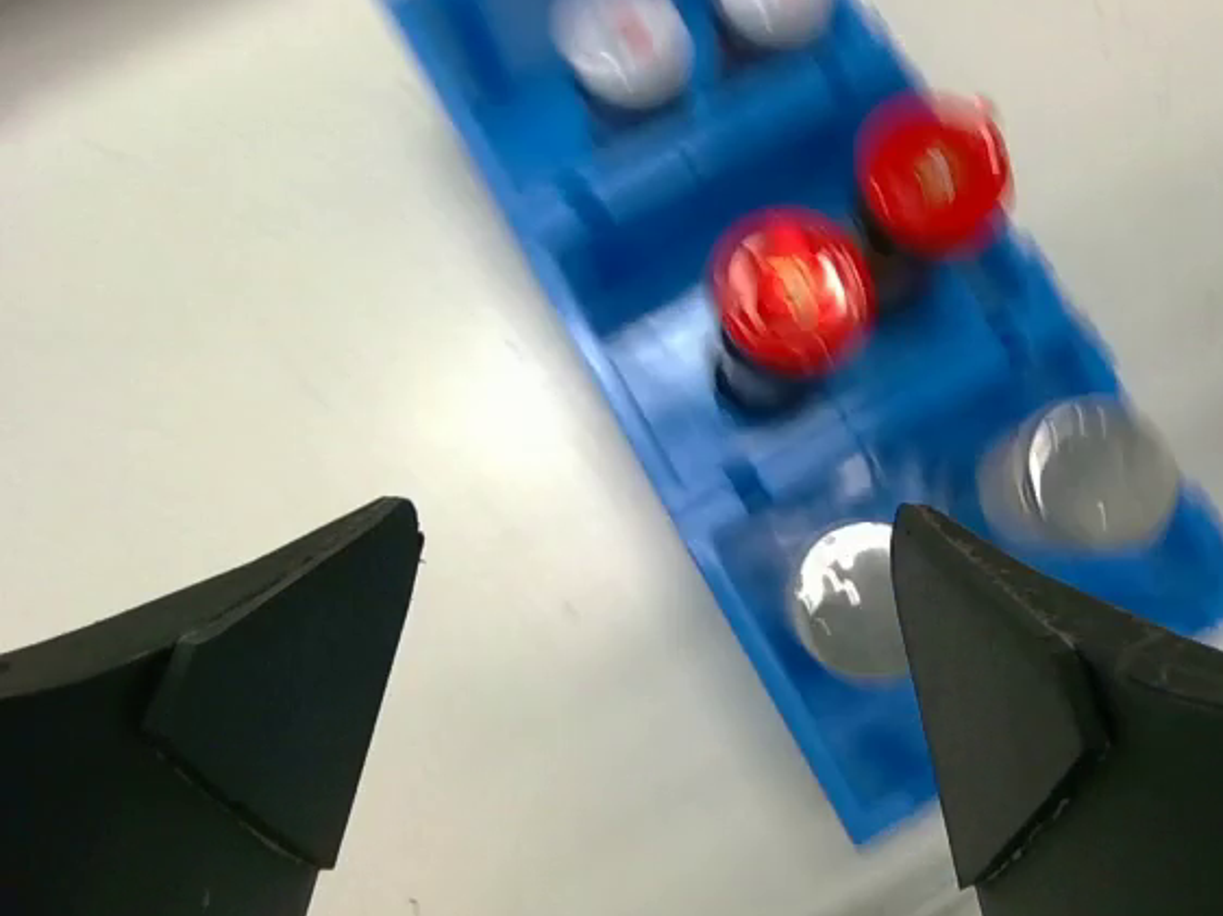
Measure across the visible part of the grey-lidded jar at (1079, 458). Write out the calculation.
Actual size ≈ 6.2 cm
Opposite edges: (1079, 397), (1079, 551)
Size in the image = 551 − 397 = 154 px
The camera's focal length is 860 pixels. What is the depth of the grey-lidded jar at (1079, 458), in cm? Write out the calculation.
Depth = focal length × actual size / size in the image = 860 × 6.2 / 154 = 34.6 cm
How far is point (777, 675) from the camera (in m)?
0.357
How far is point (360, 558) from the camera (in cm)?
12.6
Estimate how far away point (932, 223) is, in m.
0.369
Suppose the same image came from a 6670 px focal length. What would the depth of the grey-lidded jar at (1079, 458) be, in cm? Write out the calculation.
Depth = focal length × actual size / size in the image = 6670 × 6.2 / 154 = 268.5 cm
